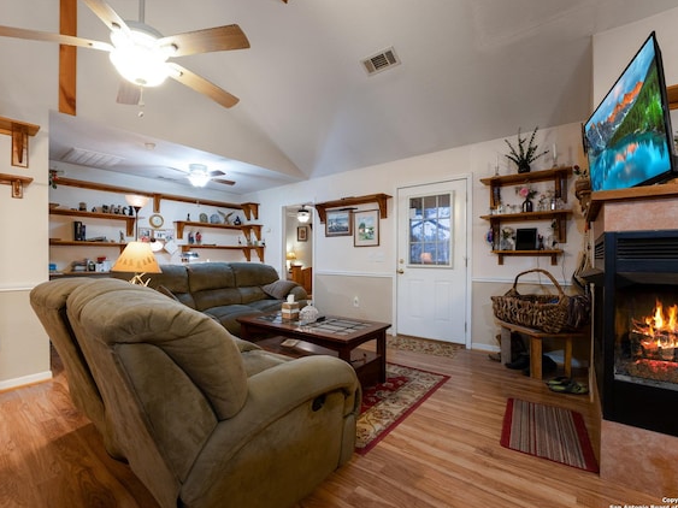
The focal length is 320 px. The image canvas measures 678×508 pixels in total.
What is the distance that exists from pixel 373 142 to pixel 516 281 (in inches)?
92.9

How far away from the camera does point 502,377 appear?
9.55 feet

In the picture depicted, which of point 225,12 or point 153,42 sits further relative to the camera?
point 225,12

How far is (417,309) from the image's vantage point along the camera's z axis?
4.23 m

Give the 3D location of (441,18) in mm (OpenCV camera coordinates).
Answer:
(838, -1940, 2679)

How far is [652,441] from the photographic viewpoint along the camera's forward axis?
58.8 inches

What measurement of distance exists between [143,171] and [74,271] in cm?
168

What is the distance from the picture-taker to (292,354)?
8.60 feet

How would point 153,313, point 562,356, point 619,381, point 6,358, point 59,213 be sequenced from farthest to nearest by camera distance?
point 59,213
point 562,356
point 6,358
point 619,381
point 153,313

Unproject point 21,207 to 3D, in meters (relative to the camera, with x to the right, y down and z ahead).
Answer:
(-2.74, -0.40, 2.66)

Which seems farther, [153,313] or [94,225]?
[94,225]

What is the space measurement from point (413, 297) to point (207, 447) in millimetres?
3535

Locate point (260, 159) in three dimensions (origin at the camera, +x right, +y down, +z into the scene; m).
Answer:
(-1.14, -1.36, 4.57)

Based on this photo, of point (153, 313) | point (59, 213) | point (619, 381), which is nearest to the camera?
point (153, 313)

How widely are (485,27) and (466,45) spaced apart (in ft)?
0.65

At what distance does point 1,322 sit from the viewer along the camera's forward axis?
2581 mm

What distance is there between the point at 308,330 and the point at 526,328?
1974 mm

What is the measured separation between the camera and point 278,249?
5.88 m

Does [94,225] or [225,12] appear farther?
[94,225]

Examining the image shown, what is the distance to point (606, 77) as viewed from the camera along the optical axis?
2.41m

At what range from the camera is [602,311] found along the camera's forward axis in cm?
165

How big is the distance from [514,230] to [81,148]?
16.6 ft

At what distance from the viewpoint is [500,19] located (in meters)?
2.57
